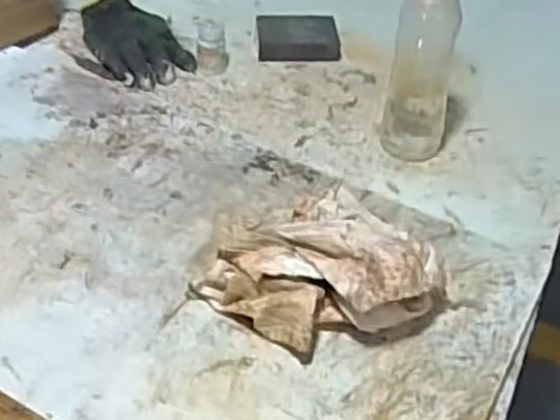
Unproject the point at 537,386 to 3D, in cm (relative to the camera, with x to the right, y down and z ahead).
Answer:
(53.3, 36.7, 157.0)

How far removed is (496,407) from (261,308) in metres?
0.188

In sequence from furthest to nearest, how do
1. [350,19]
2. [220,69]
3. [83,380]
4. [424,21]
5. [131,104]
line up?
[350,19] > [220,69] > [131,104] > [424,21] > [83,380]

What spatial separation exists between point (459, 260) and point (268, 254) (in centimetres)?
18.1

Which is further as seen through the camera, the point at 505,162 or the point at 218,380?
the point at 505,162

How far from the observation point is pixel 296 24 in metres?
0.919

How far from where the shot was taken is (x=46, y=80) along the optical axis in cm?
81.2

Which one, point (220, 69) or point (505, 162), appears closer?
point (505, 162)

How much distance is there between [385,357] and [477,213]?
8.81 inches

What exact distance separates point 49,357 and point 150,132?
28.8 cm

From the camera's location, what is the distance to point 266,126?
80.2 cm

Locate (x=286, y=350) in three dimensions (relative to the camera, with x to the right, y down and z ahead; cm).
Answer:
(0.5, 10.6, 56.0)

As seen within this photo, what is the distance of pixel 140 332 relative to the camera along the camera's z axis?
22.13 inches

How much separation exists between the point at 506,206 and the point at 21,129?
1.610 feet

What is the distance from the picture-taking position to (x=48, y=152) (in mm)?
720

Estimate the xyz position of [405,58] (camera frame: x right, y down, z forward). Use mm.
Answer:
(119, -145, 719)

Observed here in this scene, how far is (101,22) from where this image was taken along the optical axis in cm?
90.3

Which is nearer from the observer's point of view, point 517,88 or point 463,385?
point 463,385

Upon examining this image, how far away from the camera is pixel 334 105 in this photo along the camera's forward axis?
84.4 centimetres

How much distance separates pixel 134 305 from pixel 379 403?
0.203 m

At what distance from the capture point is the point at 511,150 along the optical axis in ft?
2.678

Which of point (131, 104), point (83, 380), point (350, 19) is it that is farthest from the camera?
point (350, 19)

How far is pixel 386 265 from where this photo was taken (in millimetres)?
549
